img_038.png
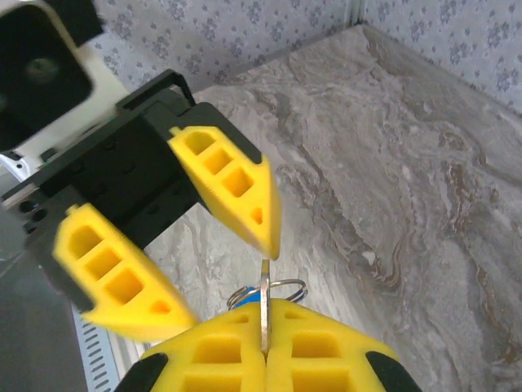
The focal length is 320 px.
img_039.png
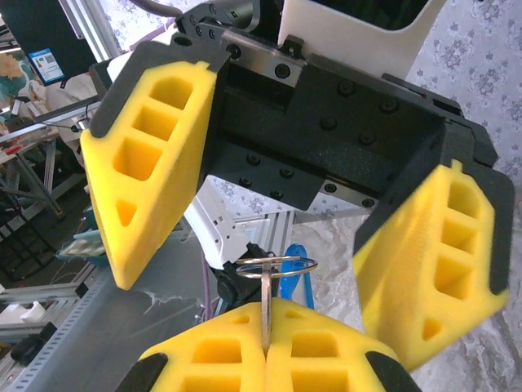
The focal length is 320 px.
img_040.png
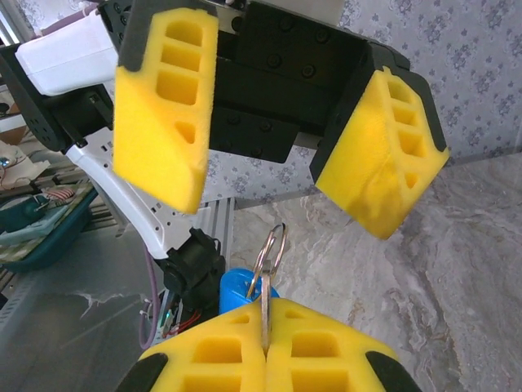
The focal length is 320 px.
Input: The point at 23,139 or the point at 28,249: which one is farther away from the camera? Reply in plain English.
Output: The point at 23,139 sits farther back.
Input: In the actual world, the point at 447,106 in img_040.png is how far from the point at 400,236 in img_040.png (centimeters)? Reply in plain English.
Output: Just about 34.3 centimeters.
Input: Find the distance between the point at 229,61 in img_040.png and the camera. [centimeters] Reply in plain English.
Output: 13.4 centimeters or so.
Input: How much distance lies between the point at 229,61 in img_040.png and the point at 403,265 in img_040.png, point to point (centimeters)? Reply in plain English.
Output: About 51.0 centimeters, straight-line.
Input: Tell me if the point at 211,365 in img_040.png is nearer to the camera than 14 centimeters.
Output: Yes.
